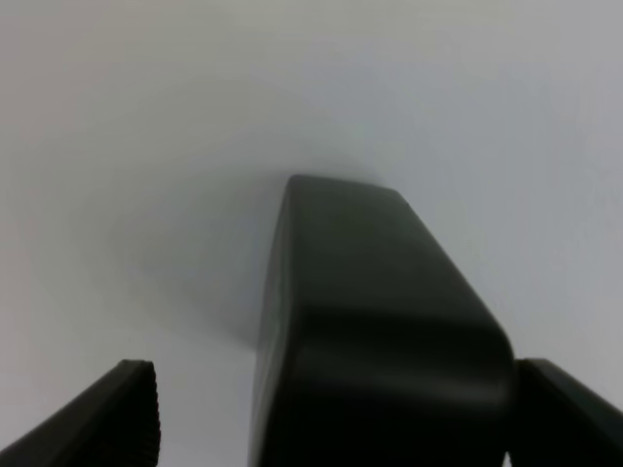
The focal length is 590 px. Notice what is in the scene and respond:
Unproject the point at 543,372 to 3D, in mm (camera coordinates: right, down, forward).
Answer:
(40, 24, 103)

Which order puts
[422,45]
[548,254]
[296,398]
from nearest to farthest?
[296,398]
[422,45]
[548,254]

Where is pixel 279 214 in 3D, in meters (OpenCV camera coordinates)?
(-0.009, -0.005, 0.171)

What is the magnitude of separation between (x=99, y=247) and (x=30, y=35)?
61 mm

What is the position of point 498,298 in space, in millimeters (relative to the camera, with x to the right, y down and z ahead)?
(60, 21, 189)

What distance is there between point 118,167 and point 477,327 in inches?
4.66

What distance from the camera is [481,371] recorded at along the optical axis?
0.276 feet

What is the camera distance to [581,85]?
16.9 centimetres

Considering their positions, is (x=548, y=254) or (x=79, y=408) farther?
(x=548, y=254)

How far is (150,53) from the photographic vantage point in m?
0.161

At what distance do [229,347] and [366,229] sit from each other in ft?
0.267

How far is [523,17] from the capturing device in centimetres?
16.3

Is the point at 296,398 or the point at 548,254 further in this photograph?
the point at 548,254

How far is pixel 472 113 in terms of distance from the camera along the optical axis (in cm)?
17.0

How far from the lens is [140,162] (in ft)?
0.557

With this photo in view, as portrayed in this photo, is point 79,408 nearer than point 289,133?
Yes

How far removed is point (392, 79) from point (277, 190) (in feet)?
0.149

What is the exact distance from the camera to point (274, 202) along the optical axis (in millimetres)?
175

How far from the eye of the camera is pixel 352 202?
150 millimetres

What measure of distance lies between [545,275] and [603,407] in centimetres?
10.1

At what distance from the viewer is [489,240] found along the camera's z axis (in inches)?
7.19

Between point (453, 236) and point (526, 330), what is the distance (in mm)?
42

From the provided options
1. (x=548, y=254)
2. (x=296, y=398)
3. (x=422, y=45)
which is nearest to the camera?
(x=296, y=398)
